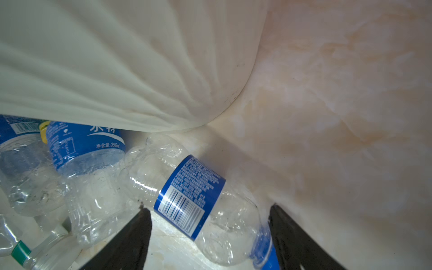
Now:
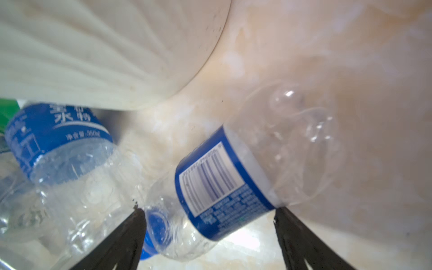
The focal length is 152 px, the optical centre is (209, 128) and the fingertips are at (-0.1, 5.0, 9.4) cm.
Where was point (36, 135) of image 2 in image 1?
[74, 138]
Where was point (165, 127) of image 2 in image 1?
[172, 154]
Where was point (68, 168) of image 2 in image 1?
[92, 171]
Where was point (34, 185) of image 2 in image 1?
[60, 175]
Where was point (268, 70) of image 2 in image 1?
[262, 141]
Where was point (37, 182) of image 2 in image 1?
[64, 175]
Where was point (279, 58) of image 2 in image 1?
[271, 135]
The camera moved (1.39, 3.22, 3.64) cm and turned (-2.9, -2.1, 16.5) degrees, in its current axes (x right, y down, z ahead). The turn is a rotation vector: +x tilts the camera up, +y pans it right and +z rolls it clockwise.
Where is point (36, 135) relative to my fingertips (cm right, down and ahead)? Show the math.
Match in image 1: (74, 138)
Lens distortion: small
Without the rotation = (74, 138) rotated by (2.9, 2.1, -16.5) degrees = (92, 166)
Parallax in x = 92 − 36 = 56 px
Pixels from centre = 92 − 209 = -117 px
Depth = (focal length × move right − pixels from centre × move ahead) ÷ parallax = (152 × 1.39 − (-117) × 3.64) ÷ 56 = (211.28 − (-425.88)) ÷ 56 = 637.16 ÷ 56 = 11.4 cm
Right of the camera = (x − centre x) × depth ÷ focal length = (36 − 209) × 11.4 ÷ 152 = -13.0 cm
Down from the camera = (y − centre y) × depth ÷ focal length = (135 − 128) × 11.4 ÷ 152 = 0.5 cm
Offset = (right, down, depth) − fingertips = (-13.0, 0.5, 11.4) − (-0.1, 5.0, 9.4) = (-12.9, -4.5, 2.0) cm
Would closing now pinch that exact spot? no
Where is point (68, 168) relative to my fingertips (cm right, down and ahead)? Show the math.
Match in image 1: (92, 171)
Lens distortion: small
Without the rotation = (92, 171) rotated by (2.9, 2.1, -16.5) degrees = (118, 191)
Parallax in x = 118 − 68 = 50 px
Pixels from centre = 118 − 209 = -91 px
Depth = (focal length × move right − pixels from centre × move ahead) ÷ parallax = (152 × 1.39 − (-91) × 3.64) ÷ 50 = (211.28 − (-331.24)) ÷ 50 = 542.52 ÷ 50 = 10.9 cm
Right of the camera ≈ -10.2 cm
Down from the camera ≈ 2.7 cm
Offset = (right, down, depth) − fingertips = (-10.2, 2.7, 10.9) − (-0.1, 5.0, 9.4) = (-10.1, -2.3, 1.5) cm
Would closing now pinch that exact spot? no
